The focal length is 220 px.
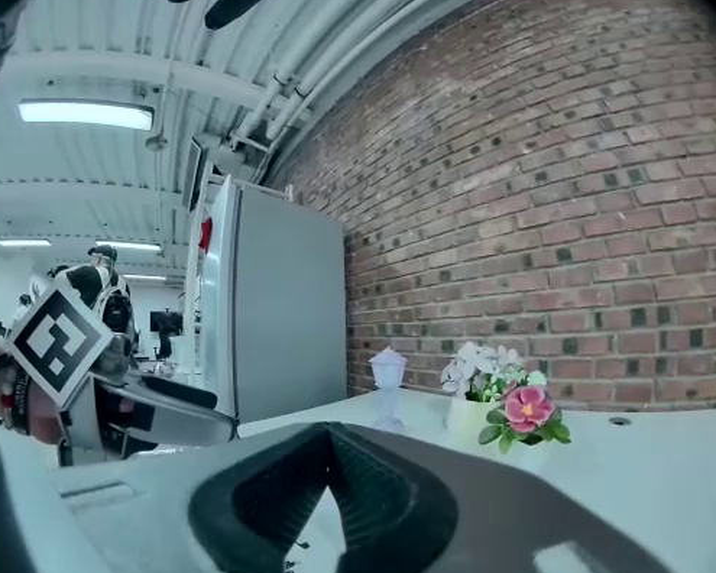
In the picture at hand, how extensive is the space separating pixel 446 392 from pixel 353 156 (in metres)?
1.205

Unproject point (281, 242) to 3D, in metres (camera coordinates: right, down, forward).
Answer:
(-0.282, -0.170, 0.788)

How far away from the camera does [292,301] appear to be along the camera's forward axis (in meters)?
0.784

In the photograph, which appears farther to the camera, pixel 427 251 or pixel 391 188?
pixel 391 188

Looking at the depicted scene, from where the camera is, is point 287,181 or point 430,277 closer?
point 430,277

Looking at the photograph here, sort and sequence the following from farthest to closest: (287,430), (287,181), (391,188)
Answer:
(287,181)
(391,188)
(287,430)

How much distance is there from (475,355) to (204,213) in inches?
57.81

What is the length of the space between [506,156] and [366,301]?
2.471 feet

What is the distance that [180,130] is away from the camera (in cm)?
149.4

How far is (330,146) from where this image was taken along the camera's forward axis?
1328mm

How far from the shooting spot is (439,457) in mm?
68

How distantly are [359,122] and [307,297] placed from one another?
106.6 cm

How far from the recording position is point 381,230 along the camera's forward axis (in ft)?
3.166

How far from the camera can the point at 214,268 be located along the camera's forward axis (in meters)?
0.635

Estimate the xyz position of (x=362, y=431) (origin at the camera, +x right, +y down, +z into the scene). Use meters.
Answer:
(0.004, 0.068, 0.090)

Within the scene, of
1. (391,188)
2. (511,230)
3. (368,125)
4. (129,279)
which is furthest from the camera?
(129,279)

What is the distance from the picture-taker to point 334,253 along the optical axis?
0.986 metres

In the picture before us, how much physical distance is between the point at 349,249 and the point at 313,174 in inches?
29.08

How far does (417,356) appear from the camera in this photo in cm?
76.8

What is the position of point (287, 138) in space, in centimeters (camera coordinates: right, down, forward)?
(-55.5, -127.3, 164.7)

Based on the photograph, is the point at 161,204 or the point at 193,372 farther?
the point at 161,204

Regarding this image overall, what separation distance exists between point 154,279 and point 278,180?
291.3 cm

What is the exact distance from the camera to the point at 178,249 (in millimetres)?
2772
